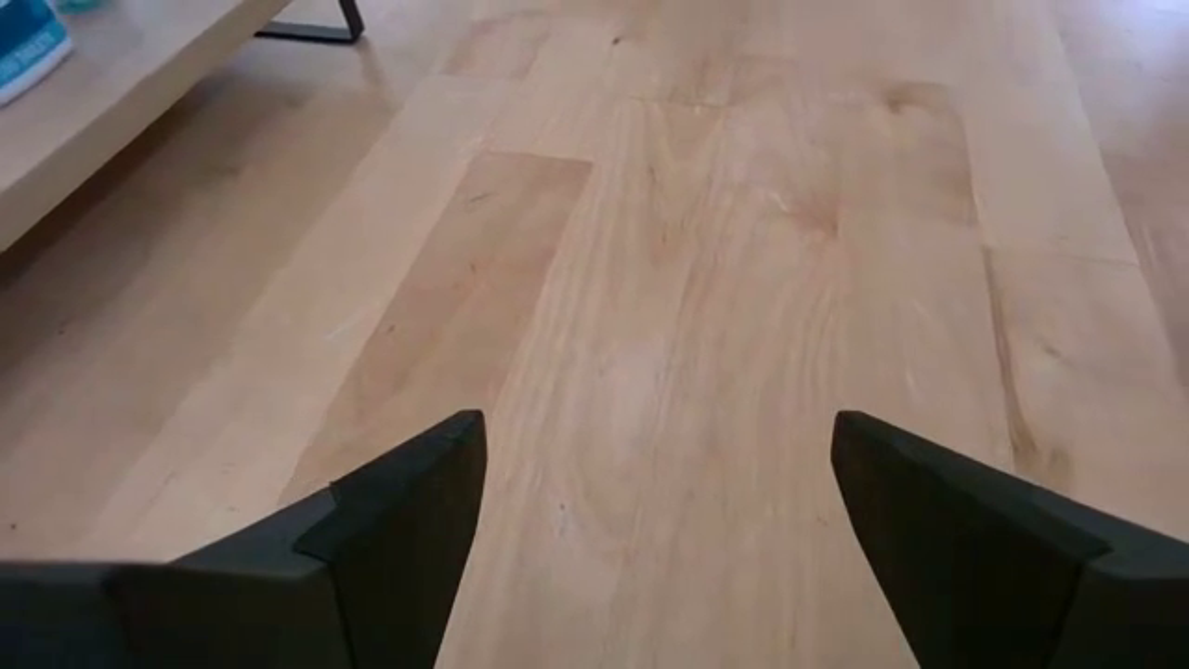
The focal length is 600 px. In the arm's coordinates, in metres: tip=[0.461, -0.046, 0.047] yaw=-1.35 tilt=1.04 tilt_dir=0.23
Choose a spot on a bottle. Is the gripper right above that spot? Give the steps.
Bottle: at (34, 39)
Where the gripper would land: (644, 543)
Gap right in the image ≈ -0.202 m
Gap up in the image ≈ 0.153 m
Image right, in the arm's axes = (cos(yaw), sin(yaw)) = (cos(-1.35), sin(-1.35)) = (0.219, -0.976)
Image up, in the arm's axes = (-sin(yaw), cos(yaw)) = (0.976, 0.219)
Move = gap right × image right + gap up × image up = -0.202 × (0.219, -0.976) + 0.153 × (0.976, 0.219) = (0.105, 0.231) m
Target = tip + move = (0.461, -0.046) + (0.105, 0.231) = (0.566, 0.185) m
Length of the move = √(0.105² + 0.231²) = 0.254 m
Lined up (within 0.02 m)? 0.254 ≥ 0.02, so no
